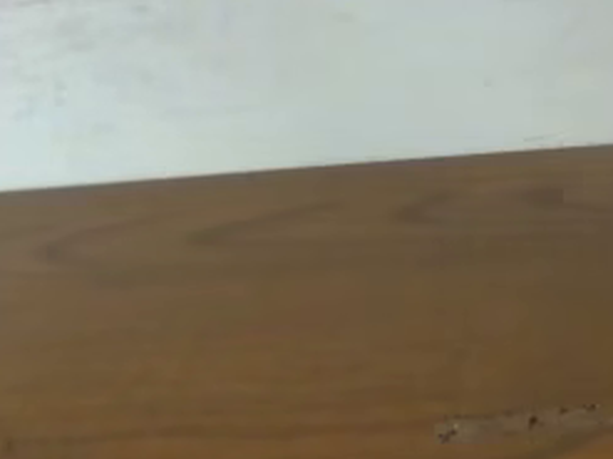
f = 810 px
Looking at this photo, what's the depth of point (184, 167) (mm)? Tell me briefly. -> From the lens, point (184, 167) is about 607 mm away.
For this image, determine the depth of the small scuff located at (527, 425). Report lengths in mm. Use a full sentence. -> The camera depth at the small scuff located at (527, 425) is 335 mm.
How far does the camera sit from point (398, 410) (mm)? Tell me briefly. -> The camera depth at point (398, 410) is 357 mm.
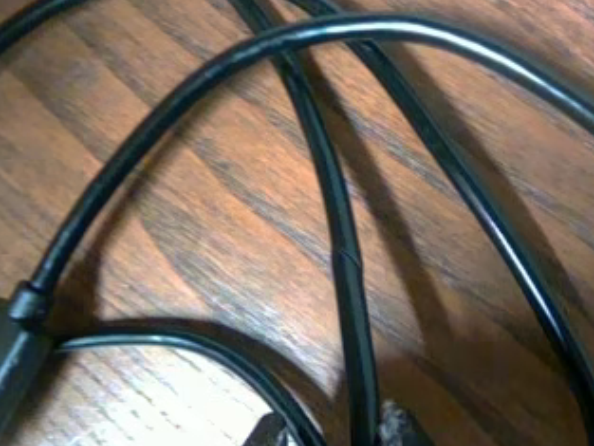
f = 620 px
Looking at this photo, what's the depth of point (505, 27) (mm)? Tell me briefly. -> From the lens, point (505, 27) is about 114 mm away.
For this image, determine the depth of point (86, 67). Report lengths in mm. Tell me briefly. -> The camera depth at point (86, 67) is 133 mm.
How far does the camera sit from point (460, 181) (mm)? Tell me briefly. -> The camera depth at point (460, 181) is 107 mm.
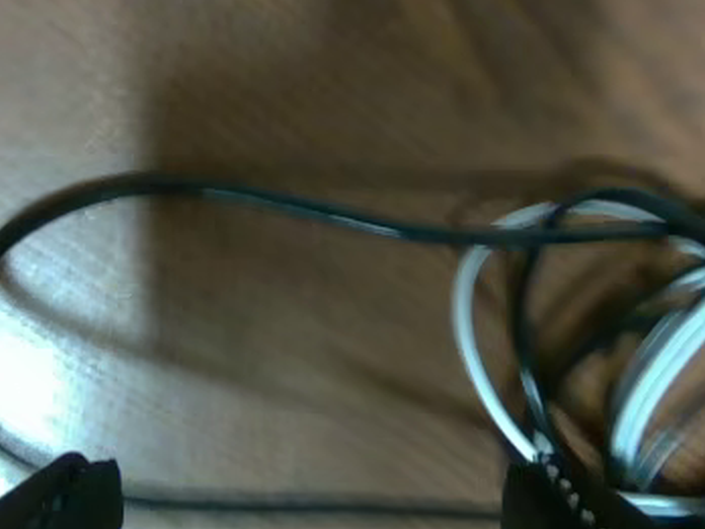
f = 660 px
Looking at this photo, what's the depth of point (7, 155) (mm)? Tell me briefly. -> From the lens, point (7, 155) is about 138 mm away.
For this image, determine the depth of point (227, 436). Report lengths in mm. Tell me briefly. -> The camera depth at point (227, 436) is 163 mm.
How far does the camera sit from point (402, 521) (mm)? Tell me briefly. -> The camera depth at point (402, 521) is 180 mm.
